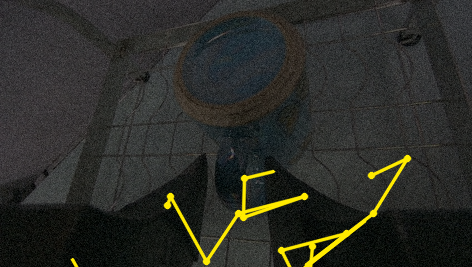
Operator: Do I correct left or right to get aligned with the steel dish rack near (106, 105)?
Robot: left
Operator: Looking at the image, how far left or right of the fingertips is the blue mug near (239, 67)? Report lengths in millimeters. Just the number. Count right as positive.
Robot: 3
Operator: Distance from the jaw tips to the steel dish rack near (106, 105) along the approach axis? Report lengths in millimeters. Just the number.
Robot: 148
